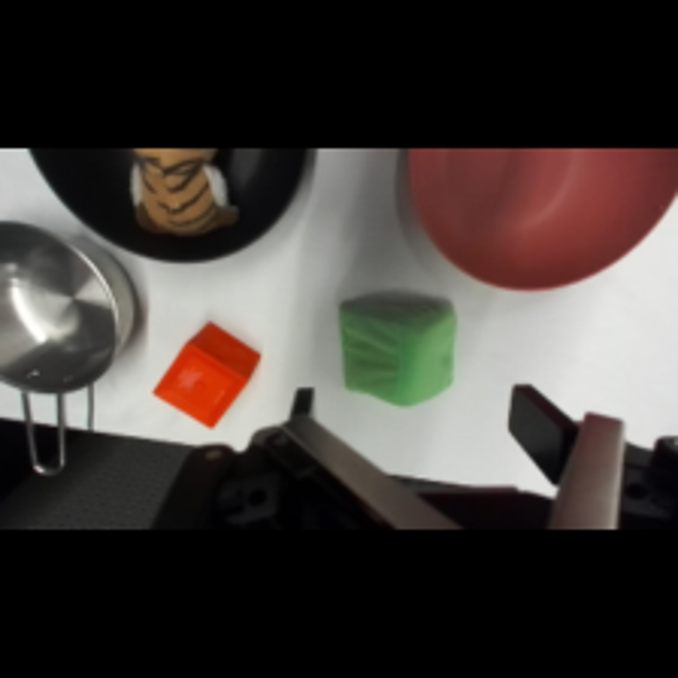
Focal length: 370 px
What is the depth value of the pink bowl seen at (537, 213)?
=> approx. 28.6 centimeters
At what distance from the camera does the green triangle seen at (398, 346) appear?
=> approx. 28.7 centimeters
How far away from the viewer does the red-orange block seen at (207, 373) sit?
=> approx. 28.9 centimeters
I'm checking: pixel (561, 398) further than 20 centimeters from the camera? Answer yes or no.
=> yes
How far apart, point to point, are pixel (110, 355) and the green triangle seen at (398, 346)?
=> approx. 23.0 centimeters
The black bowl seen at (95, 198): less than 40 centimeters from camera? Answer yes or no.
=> yes
